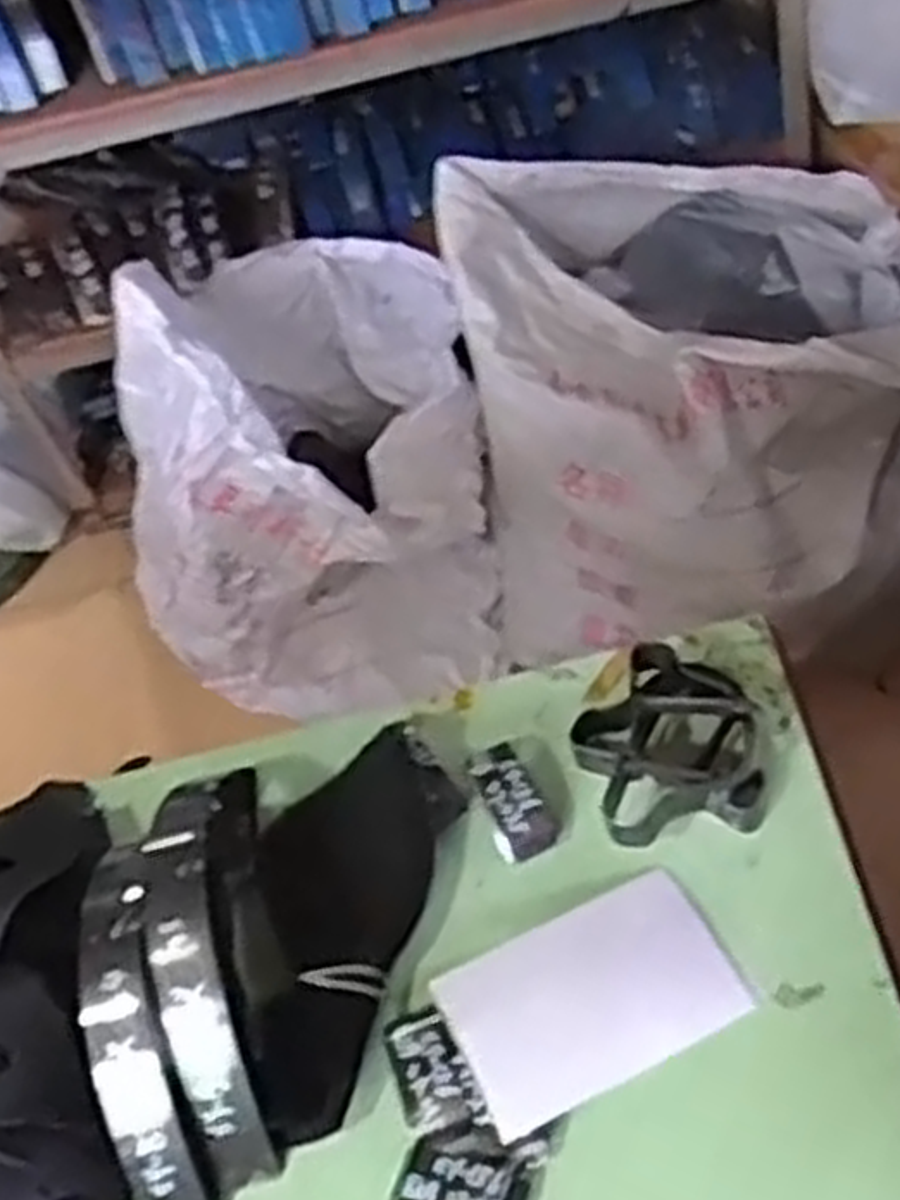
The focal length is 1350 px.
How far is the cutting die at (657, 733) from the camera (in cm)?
83.6
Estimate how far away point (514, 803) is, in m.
0.826
